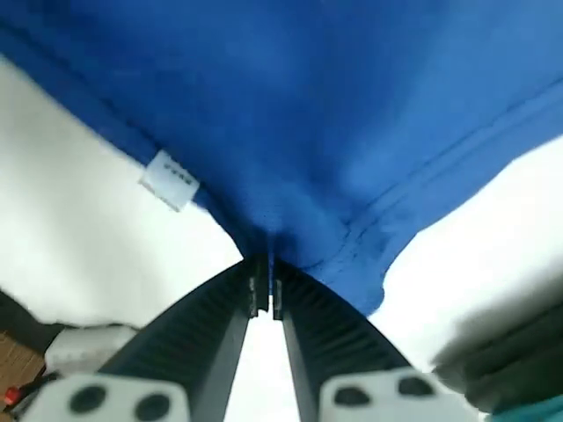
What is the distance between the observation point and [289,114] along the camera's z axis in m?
0.147

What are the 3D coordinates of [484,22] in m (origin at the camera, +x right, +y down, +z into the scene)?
(0.061, -0.059, 0.124)

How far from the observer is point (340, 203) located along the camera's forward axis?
161 mm

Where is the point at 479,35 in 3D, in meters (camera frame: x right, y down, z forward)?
(0.060, -0.056, 0.126)

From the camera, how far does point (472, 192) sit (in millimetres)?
156

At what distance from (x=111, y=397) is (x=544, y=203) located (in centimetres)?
16.7

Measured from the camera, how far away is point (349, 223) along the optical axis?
0.167 metres

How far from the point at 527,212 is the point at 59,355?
26.3 centimetres

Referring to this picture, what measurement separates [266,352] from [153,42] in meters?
0.178

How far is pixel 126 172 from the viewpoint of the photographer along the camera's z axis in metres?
0.179

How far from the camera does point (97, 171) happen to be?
18.0 centimetres

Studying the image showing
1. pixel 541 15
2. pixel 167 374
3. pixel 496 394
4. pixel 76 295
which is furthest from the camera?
pixel 76 295

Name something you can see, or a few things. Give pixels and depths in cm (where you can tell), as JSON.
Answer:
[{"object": "blurred dark cloth", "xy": [501, 374], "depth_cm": 19.1}, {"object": "white table", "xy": [80, 237], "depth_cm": 20.5}, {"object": "small white label", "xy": [170, 180]}, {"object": "blue shirt", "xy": [333, 105], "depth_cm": 14.3}]

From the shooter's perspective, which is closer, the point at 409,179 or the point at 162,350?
the point at 162,350

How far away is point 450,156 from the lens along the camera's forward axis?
0.490 feet

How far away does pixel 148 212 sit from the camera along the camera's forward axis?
19.0 cm

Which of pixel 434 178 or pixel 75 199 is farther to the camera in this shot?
pixel 75 199

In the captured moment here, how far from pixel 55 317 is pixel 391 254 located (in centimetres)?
20.5
